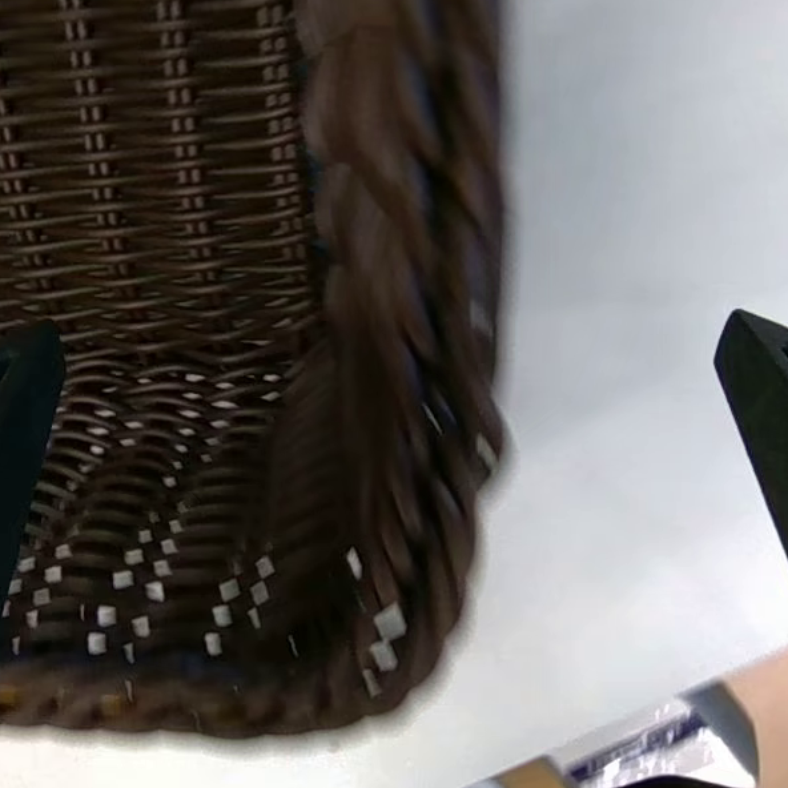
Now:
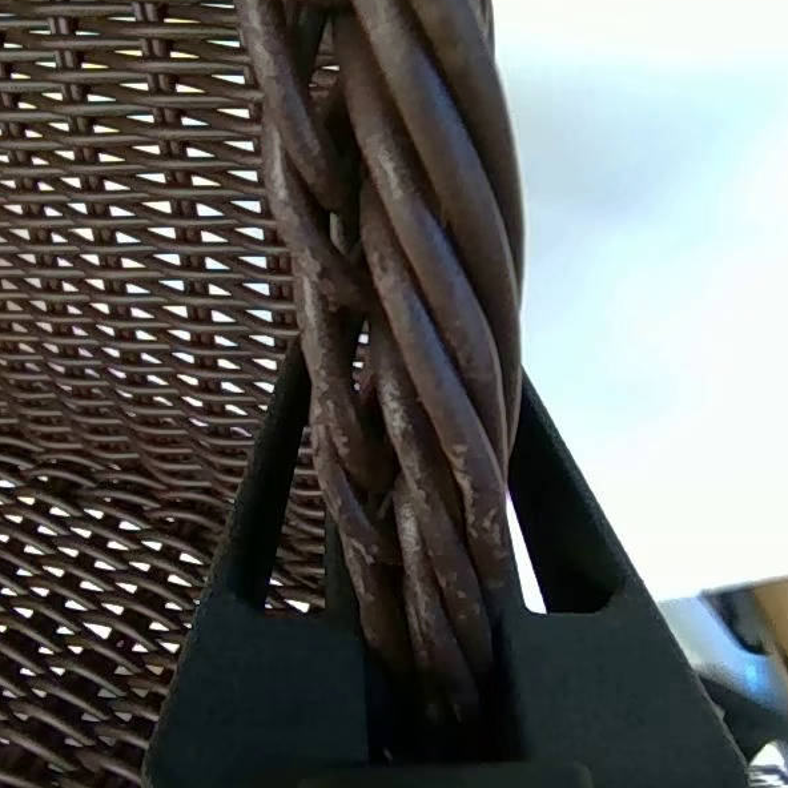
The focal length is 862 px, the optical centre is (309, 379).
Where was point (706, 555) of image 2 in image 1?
[635, 630]
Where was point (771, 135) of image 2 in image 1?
[599, 40]
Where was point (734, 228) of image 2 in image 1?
[576, 187]
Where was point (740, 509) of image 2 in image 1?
[666, 561]
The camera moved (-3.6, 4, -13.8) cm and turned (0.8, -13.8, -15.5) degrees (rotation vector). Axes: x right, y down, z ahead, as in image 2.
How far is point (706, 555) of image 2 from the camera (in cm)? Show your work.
Match in image 1: (635, 630)
Lens distortion: small
With the camera's turn undone = (635, 630) rotated by (-0.8, 13.8, 15.5) degrees = (805, 793)
Parallax in y = 793 - 555 = 238 px
Pixels from centre = 793 - 379 = 414 px
Depth = (focal length × move down - pixels from centre × move ahead) / parallax = (862 × 4 - 414 × (-13.8)) / 238 = (3448 - (-5713.2)) / 238 = 9161.2 / 238 = 38.5 cm
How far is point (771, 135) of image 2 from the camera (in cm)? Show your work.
Match in image 1: (599, 40)
Lens distortion: small
With the camera's turn undone = (599, 40) rotated by (-0.8, 13.8, 15.5) degrees = (946, 140)
Parallax in x = 946 - 771 = 175 px
Pixels from centre = 946 - 309 = 637 px
Depth = (focal length × move right - pixels from centre × move ahead) / parallax = (862 × (-3.6) - 637 × (-13.8)) / 175 = (-3103.2 - (-8790.6)) / 175 = 5687.4 / 175 = 32.5 cm
